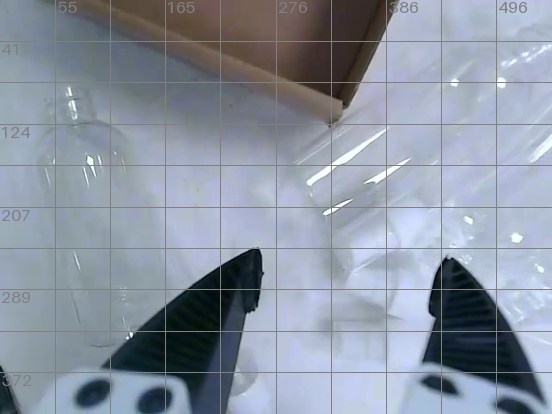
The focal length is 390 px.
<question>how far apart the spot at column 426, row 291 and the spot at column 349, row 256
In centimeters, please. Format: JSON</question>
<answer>{"estimate_cm": 4.1}</answer>
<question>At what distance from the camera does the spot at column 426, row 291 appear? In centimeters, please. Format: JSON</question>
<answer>{"estimate_cm": 18.9}</answer>
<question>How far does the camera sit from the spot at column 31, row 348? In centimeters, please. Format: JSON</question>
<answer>{"estimate_cm": 20.9}</answer>
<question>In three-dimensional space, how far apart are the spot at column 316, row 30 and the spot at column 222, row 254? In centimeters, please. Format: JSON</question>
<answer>{"estimate_cm": 11.5}</answer>
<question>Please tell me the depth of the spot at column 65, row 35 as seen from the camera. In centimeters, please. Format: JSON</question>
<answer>{"estimate_cm": 18.4}</answer>
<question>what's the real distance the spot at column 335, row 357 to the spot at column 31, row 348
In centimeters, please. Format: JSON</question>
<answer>{"estimate_cm": 16.3}</answer>
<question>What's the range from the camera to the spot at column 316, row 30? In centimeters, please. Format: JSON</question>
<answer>{"estimate_cm": 17.6}</answer>
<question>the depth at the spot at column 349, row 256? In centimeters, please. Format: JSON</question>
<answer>{"estimate_cm": 18.7}</answer>
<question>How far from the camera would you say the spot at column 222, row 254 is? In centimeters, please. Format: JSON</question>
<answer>{"estimate_cm": 19.6}</answer>
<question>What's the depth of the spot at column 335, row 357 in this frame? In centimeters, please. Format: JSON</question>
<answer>{"estimate_cm": 20.1}</answer>
